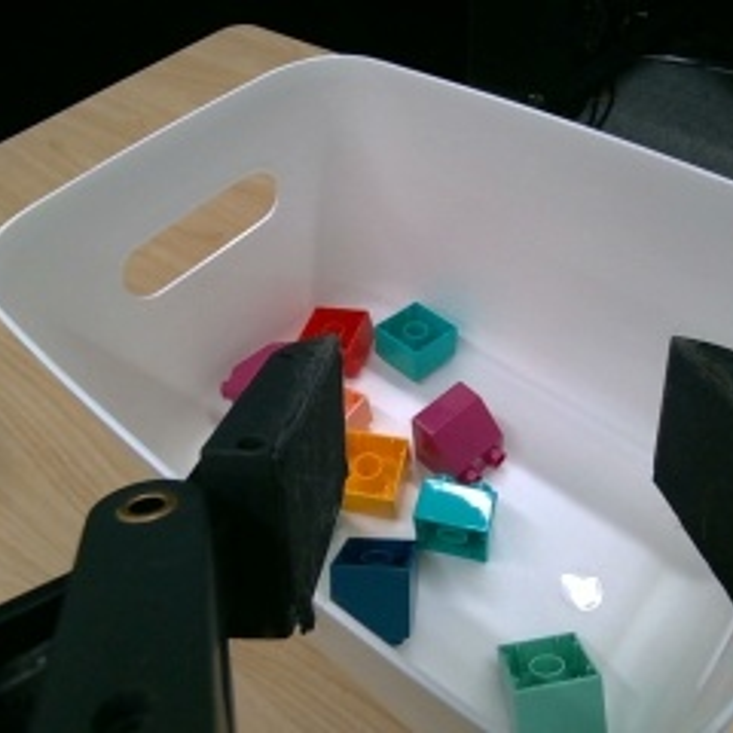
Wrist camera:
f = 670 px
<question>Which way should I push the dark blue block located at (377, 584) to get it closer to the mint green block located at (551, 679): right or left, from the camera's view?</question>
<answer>Right.</answer>
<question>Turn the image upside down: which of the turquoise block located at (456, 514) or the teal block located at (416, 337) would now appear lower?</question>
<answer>The teal block.</answer>
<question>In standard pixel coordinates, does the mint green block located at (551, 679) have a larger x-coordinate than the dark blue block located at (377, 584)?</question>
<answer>Yes.</answer>
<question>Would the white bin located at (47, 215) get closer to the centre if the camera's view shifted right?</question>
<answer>No.</answer>
